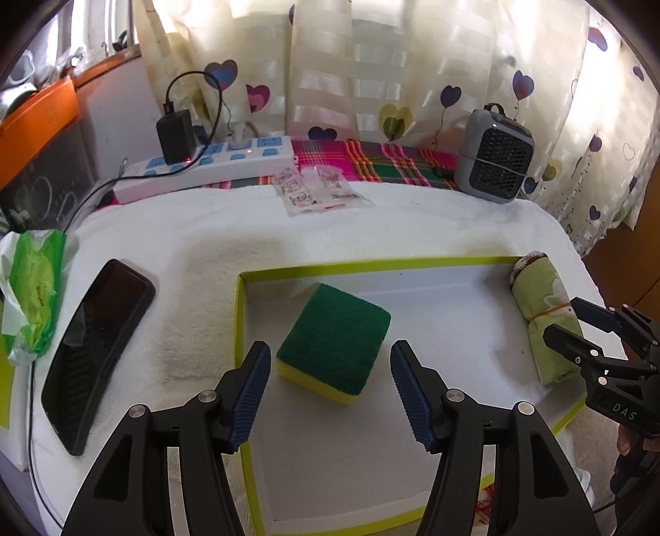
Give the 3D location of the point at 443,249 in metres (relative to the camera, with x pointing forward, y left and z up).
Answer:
(0.228, -0.110, 0.030)

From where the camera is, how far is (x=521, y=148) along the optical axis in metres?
0.243

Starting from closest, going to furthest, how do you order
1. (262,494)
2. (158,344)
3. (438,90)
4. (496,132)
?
1. (262,494)
2. (158,344)
3. (496,132)
4. (438,90)

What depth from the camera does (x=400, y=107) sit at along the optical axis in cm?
33.0

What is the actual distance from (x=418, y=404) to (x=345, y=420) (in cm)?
7.0

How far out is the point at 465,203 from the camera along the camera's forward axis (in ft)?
0.983

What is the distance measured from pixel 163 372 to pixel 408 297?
0.184 m

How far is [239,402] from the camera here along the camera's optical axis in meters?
0.074

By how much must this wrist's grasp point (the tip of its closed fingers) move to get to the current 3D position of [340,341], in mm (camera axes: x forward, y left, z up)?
(2, -6, 3)

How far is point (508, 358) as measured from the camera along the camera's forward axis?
0.532 ft

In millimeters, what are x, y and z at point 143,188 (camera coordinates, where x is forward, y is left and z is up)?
(242, 237, 117)

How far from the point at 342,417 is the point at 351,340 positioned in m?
0.048

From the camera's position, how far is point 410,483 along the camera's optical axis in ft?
0.360

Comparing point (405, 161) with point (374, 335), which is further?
point (405, 161)

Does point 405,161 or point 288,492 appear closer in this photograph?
point 288,492

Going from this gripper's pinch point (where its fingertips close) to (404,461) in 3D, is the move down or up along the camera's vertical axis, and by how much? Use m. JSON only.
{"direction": "down", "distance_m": 0.072}

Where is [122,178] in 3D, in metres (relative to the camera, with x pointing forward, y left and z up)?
(0.243, 0.288, 0.142)

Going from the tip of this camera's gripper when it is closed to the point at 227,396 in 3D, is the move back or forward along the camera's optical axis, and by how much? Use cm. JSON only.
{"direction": "back", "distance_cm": 5.5}

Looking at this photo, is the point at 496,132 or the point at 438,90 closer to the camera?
the point at 496,132

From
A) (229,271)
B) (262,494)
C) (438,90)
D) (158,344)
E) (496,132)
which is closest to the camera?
(262,494)

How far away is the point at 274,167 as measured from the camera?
28.3cm

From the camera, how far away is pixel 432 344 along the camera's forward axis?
166mm

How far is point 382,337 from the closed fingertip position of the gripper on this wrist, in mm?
30

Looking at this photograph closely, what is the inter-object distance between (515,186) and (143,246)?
476mm

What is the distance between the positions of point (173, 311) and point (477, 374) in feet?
0.743

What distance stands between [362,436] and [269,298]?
10.5cm

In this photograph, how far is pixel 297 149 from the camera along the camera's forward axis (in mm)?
345
